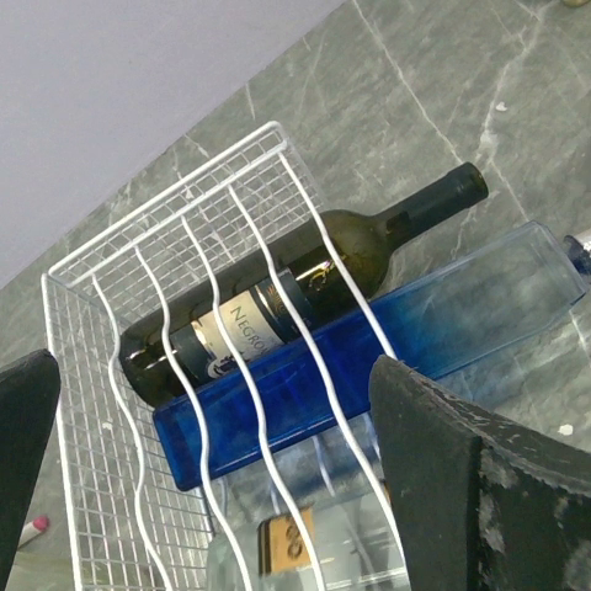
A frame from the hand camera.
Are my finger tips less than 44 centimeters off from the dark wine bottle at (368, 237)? yes
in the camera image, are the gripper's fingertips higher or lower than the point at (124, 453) higher
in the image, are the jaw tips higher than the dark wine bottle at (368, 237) no
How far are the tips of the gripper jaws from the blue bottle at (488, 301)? approximately 22.5 centimeters
